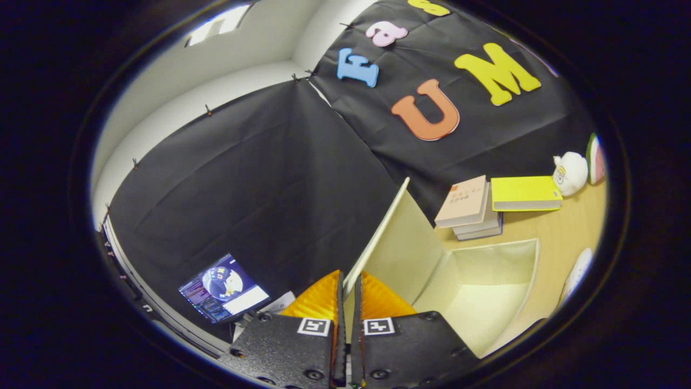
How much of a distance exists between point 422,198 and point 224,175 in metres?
1.227

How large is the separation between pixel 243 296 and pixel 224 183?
66.2 centimetres

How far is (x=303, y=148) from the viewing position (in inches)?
38.27

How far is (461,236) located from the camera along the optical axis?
1.687 feet

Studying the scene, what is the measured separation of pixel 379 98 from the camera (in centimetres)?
89.9

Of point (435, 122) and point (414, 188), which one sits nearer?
point (435, 122)

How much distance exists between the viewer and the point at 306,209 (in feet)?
2.972

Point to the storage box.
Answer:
[486, 291]

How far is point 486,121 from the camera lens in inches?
21.08

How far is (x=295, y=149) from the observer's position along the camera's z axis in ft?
3.124

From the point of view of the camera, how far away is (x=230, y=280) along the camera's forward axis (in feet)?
1.770

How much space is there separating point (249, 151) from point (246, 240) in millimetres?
564

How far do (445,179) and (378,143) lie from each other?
50.6cm

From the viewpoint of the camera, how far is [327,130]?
3.472 ft

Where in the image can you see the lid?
[397,237]

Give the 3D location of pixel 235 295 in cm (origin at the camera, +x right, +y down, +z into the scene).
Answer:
(-51.6, 50.0, 52.4)

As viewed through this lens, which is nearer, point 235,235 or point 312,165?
point 235,235

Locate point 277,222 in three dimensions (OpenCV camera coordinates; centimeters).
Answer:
(-37.5, 14.2, 83.7)

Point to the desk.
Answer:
[571,226]

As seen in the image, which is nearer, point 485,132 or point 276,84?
point 485,132
